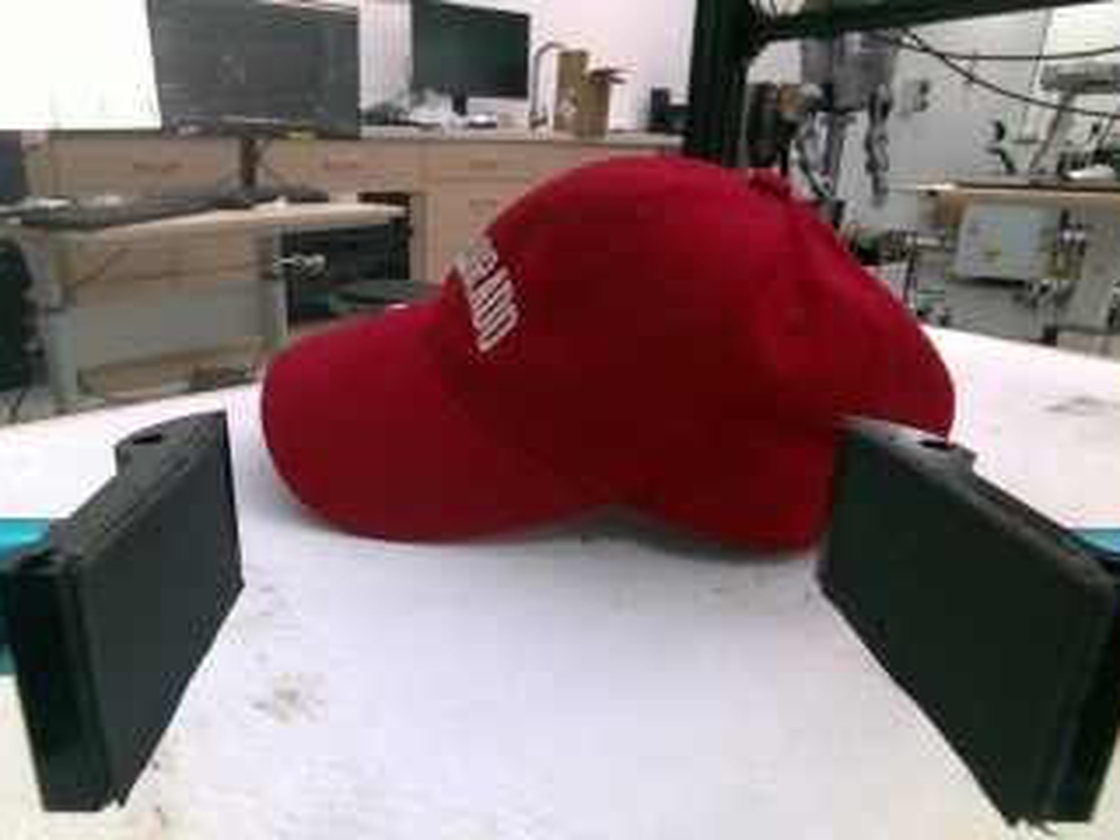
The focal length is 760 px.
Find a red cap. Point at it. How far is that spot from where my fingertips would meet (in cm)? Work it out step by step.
Where the fingertips would meet: pixel (523, 463), depth ≈ 11.2 cm
Red cap: pixel (642, 351), depth ≈ 24.1 cm
Ahead = object depth − fingertip depth = 24.1 − 11.2 = 12.9 cm
Right of the fingertips ≈ 5.0 cm
Down from the fingertips ≈ -2.8 cm
Total distance = √(ahead² + right² + down²) = √(12.9² + 5.0² + (-2.8)²) = 14.1 cm
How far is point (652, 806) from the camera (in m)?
0.16
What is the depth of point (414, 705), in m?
0.19
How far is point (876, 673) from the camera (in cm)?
20.4
